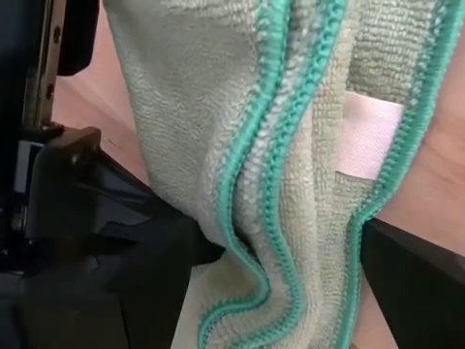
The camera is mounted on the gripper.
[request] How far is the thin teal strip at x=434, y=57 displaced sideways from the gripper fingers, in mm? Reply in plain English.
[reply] To be in line with the thin teal strip at x=434, y=57, the fingertips should slide 39 millimeters to the right.
